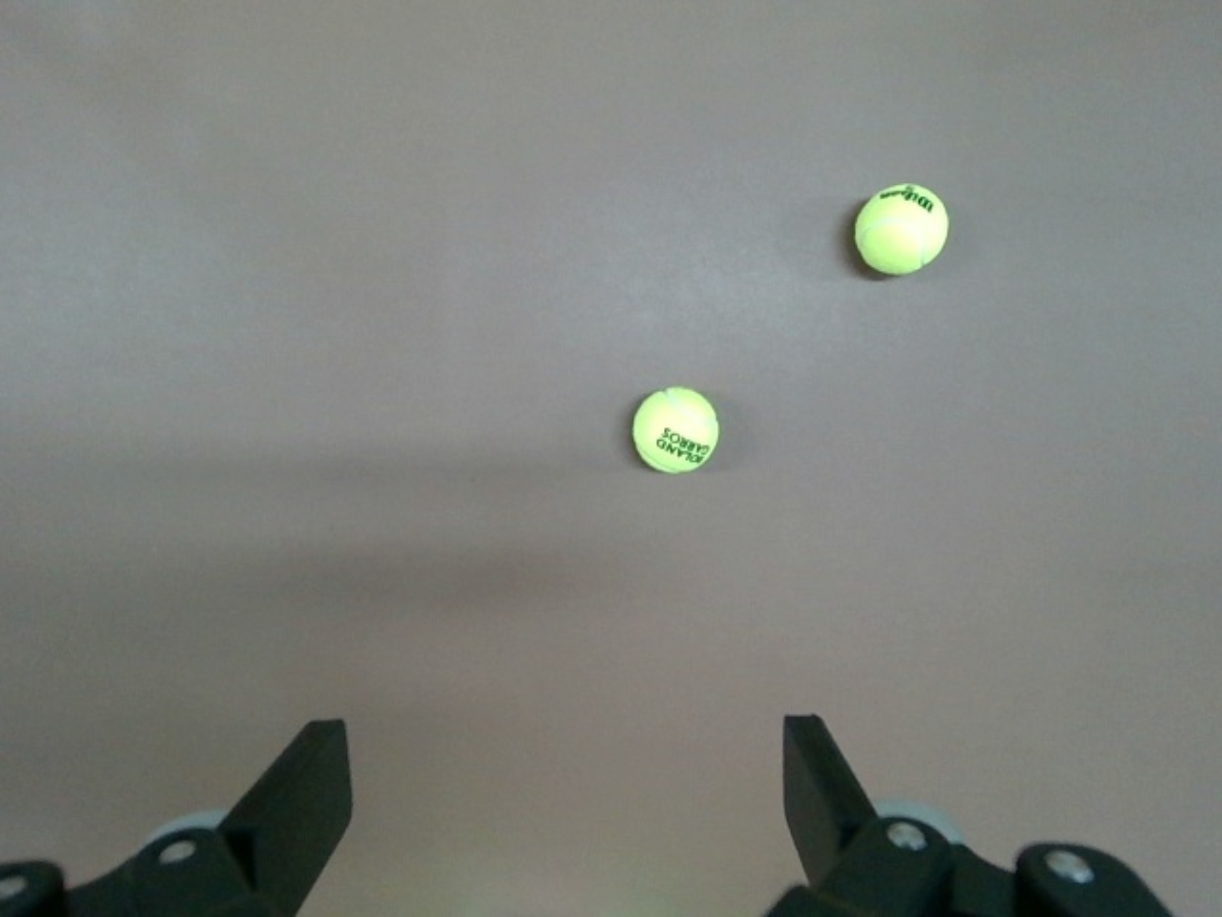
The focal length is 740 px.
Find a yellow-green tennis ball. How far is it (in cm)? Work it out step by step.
Location: (902, 228)
Endpoints: (856, 229), (948, 229)
Size in pixels = 948 - 856 = 92 px
Real size: about 6.9 cm
Depth = focal length * real size / size in pixels = 740 * 6.9 / 92 = 55.5 cm
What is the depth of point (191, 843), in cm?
10.4
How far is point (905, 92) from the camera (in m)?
0.594
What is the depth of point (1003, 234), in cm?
61.0
